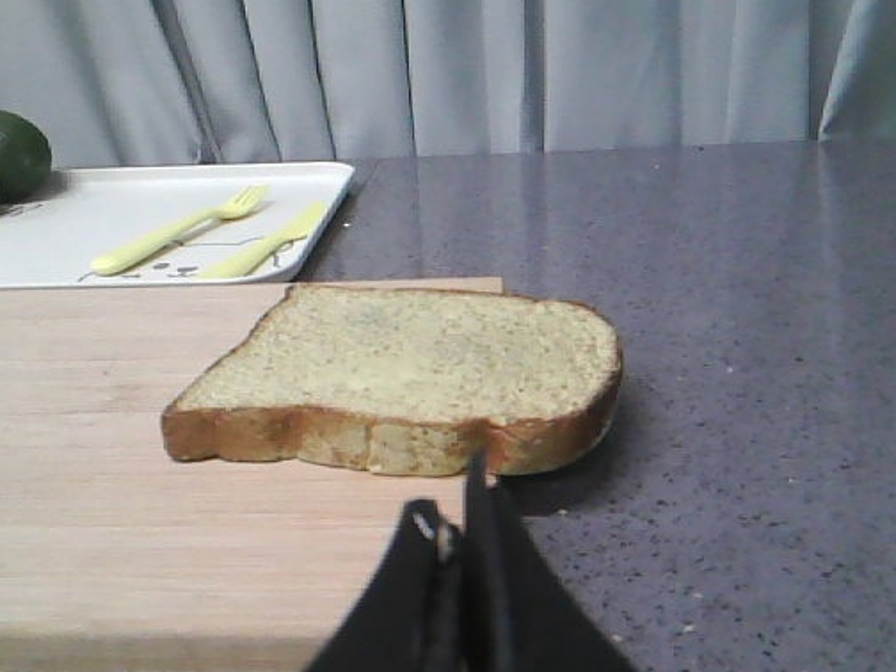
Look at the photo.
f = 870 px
The axial distance from the jaws to the bread located at [415, 372] is one hundred seventy-six millimetres.
The distance separating the wooden cutting board located at [41, 452] from the fingertips is two hundred twenty-eight millimetres.
Measured sideways from the fingers, the position of the bread located at [415, 372] is fourteen millimetres left.
